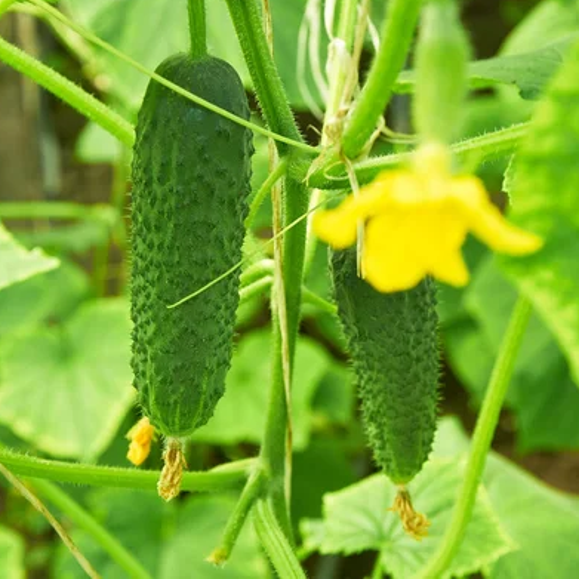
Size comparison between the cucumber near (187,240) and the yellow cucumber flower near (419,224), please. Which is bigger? The cucumber
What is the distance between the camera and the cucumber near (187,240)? 0.446 metres
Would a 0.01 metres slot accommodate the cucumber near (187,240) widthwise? No
